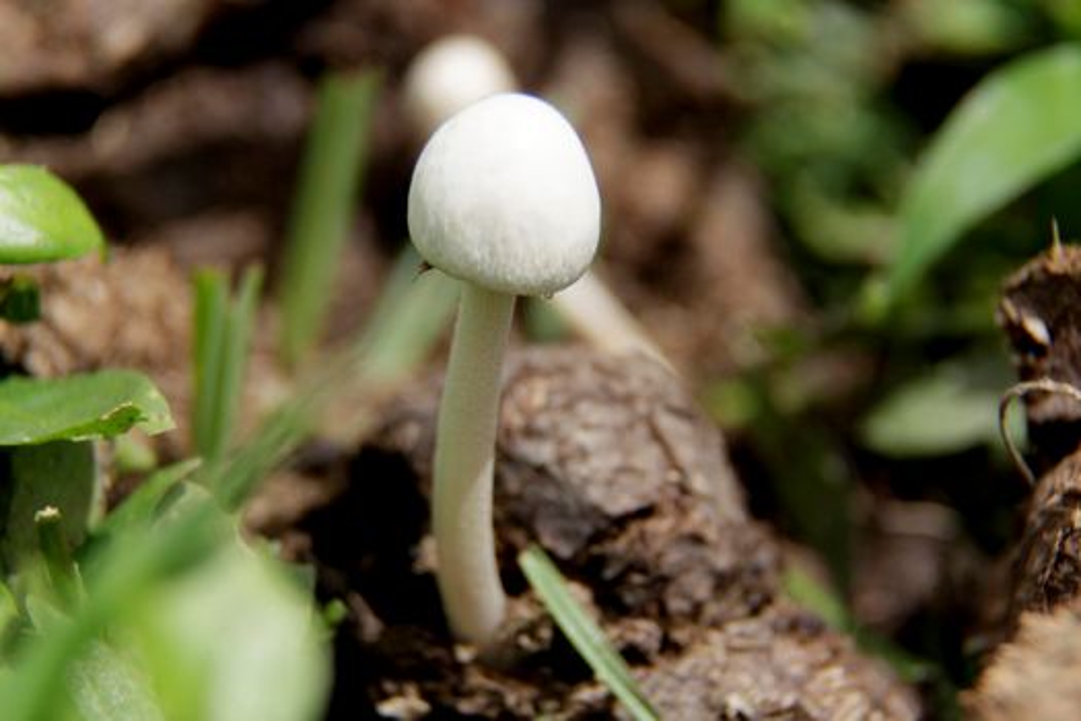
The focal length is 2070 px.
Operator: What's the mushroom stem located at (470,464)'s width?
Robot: It measures about 0.6 centimetres.
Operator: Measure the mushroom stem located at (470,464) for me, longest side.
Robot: I make the mushroom stem located at (470,464) about 3.8 centimetres.
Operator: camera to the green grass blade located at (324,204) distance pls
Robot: I'd say 32.3 centimetres.
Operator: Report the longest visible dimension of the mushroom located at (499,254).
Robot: Best guess, 5.4 centimetres.
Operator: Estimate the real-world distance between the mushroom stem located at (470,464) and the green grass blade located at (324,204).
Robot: Just about 11.0 centimetres.
